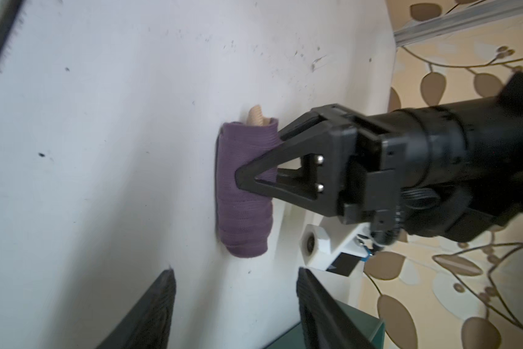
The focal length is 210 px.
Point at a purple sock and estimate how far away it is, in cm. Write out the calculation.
Location: (237, 227)
Endpoints: (236, 256), (253, 107)
Size in pixels = √((253 - 236)² + (256 - 107)²) = 150 px
Real size ≈ 12.3 cm
Depth = focal length × real size / size in pixels = 210 × 12.3 / 150 = 17.2 cm
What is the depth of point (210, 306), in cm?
19.7
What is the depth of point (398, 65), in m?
0.660
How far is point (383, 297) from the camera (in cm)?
53.6
